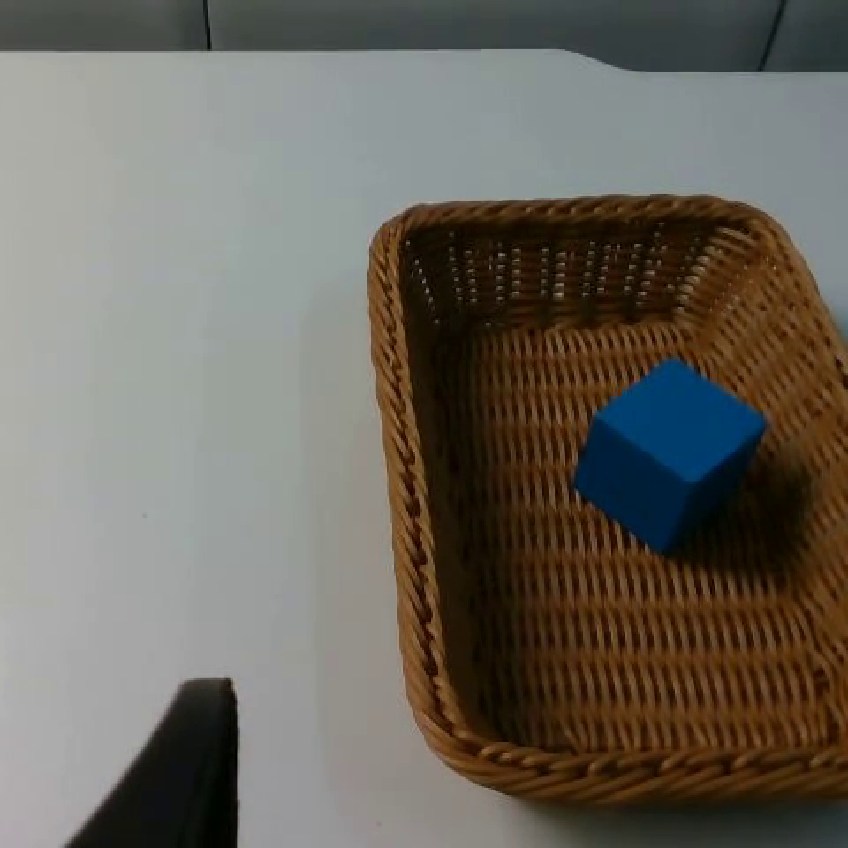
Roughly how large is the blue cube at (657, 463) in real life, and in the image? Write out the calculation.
Actual size ≈ 6.8 cm
Endpoints: (619, 521), (711, 383)
Apparent size = √((711 − 619)² + (521 − 383)²) = 166 px
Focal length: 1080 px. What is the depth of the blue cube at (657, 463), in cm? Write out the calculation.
Distance from the camera = focal length × actual size ÷ apparent size = 1080 × 6.8 ÷ 166 = 44.2 cm
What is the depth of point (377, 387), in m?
0.462
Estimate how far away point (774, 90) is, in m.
0.716
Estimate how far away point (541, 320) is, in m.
0.556
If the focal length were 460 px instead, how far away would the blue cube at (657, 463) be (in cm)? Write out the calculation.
Distance from the camera = focal length × actual size ÷ apparent size = 460 × 6.8 ÷ 166 = 18.8 cm
